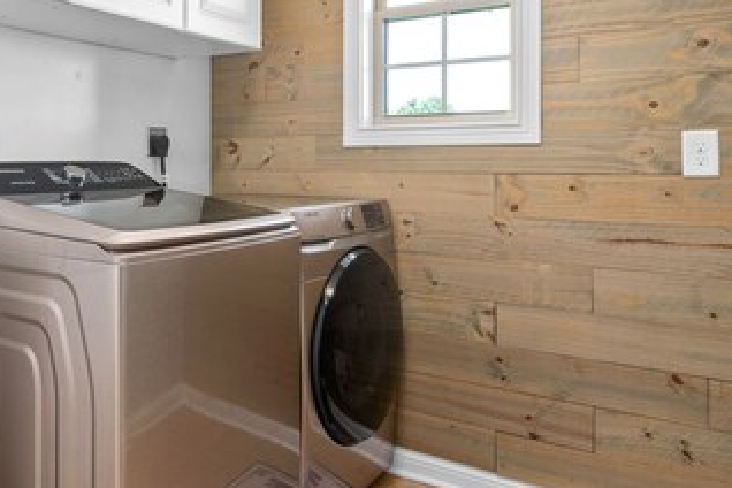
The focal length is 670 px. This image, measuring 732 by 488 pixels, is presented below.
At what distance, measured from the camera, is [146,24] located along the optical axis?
206 cm

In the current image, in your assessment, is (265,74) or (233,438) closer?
(233,438)

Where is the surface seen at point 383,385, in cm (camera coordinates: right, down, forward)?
(4, 47, 241)

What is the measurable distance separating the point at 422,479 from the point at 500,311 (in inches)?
27.2

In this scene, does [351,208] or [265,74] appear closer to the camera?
[351,208]

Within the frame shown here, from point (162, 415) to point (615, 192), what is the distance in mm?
1571

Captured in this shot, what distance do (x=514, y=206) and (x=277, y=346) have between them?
1042 millimetres

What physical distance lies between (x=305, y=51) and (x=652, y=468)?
1853 millimetres

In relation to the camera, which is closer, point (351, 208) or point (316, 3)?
point (351, 208)

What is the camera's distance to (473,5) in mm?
2481

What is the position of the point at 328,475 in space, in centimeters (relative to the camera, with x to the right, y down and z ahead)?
(-13, 69, 214)

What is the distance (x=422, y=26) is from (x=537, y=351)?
1253mm

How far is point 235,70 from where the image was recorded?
2.85 meters

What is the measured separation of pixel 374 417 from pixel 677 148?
4.15ft

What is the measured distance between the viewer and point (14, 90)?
2.00 m

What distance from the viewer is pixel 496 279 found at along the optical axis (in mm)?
2467

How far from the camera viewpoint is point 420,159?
254 centimetres

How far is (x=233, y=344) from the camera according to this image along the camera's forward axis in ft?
5.28

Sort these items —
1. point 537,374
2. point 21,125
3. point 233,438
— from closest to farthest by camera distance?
point 233,438 < point 21,125 < point 537,374

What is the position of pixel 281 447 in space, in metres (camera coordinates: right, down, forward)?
(-0.24, 0.53, 1.85)

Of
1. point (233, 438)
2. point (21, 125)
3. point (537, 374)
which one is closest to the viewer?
point (233, 438)

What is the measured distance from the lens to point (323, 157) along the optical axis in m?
2.71

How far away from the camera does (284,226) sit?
182cm
